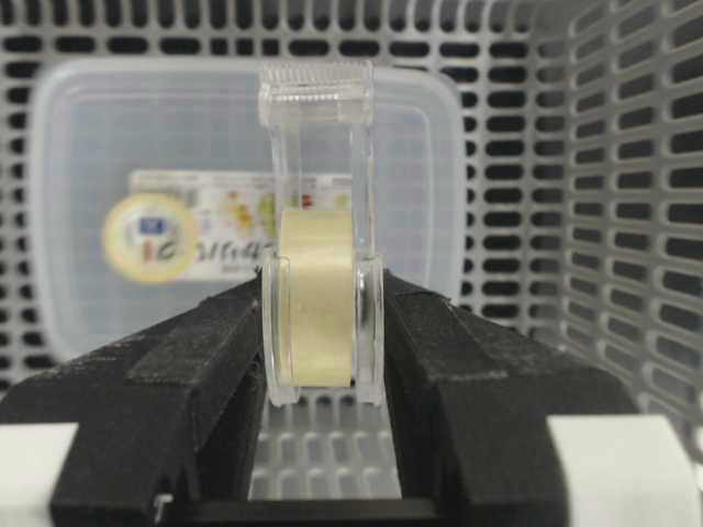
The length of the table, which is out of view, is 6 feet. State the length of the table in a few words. 6 feet
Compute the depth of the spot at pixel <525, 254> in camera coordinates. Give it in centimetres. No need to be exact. 43 cm
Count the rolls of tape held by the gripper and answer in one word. One
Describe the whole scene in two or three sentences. A black gripper holds a clear plastic tape dispenser with a roll of yellowish tape in it. Below it is a grey perforated plastic basket, with a translucent tub bearing a printed label and a round yellow-rimmed sticker inside.
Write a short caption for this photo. Gripper holding tape over a basket
